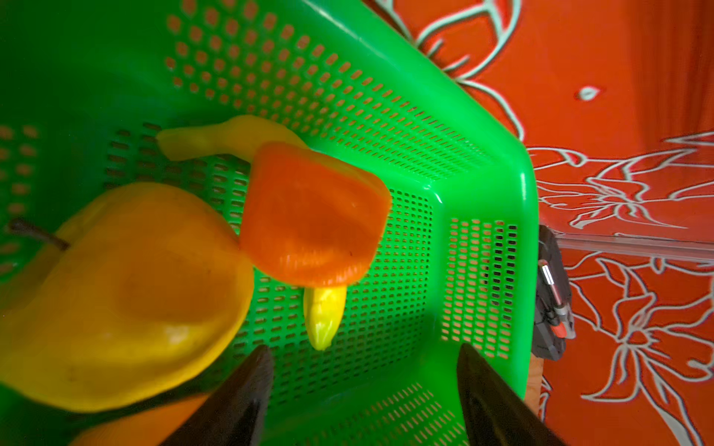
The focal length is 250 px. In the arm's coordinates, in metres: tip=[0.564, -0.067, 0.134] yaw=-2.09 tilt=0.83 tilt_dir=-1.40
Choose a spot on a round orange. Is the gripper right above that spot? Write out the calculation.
Round orange: at (312, 216)
Spot straight below the gripper: (263, 297)
Offset right in the image ≈ -0.007 m (measured in the arm's xy plane; from this camera angle, the point appears right of the landing spot)
Offset up in the image ≈ 0.050 m
Image right, in the arm's axes = (cos(yaw), sin(yaw)) = (cos(-2.09), sin(-2.09)) = (-0.496, -0.868)
Image up, in the arm's axes = (-sin(yaw), cos(yaw)) = (0.868, -0.496)
Move = offset right × image right + offset up × image up = -0.007 × (-0.496, -0.868) + 0.050 × (0.868, -0.496) = (0.047, -0.019) m
Target = tip + move = (0.564, -0.067) + (0.047, -0.019) = (0.611, -0.086) m
Distance to move = √(0.047² + (-0.019)²) = 0.051 m
Lined up (within 0.02 m)? 0.051 ≥ 0.02, so no
